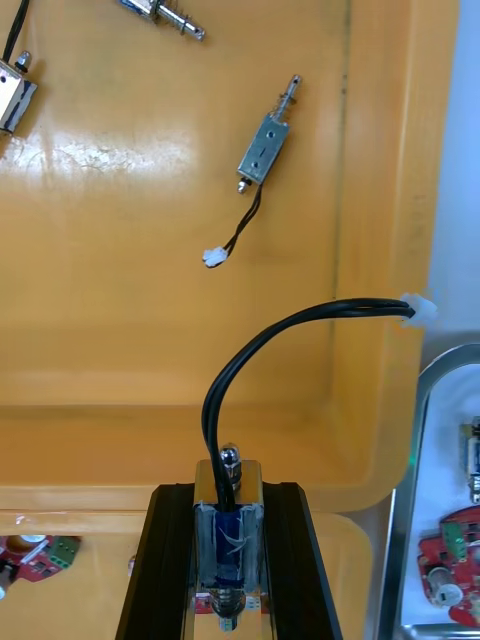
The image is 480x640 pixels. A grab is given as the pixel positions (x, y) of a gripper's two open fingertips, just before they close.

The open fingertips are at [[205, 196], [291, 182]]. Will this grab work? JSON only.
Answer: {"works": false, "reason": "blocked"}

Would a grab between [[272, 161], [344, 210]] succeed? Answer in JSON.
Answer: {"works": false, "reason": "finger_hits_object"}

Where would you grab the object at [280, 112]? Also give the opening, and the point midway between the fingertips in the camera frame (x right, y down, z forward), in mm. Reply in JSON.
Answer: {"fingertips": [[221, 155], [289, 182]], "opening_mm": 37, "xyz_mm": [13, -72, 200]}

